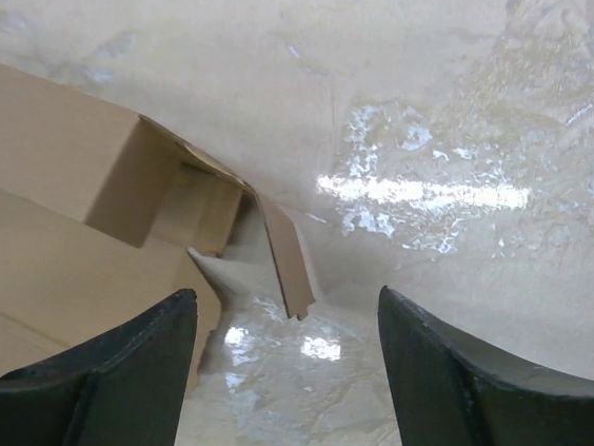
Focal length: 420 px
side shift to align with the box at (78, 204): Left by 7.9 centimetres.
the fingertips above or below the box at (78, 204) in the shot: Below.
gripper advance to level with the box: 3.0 centimetres.
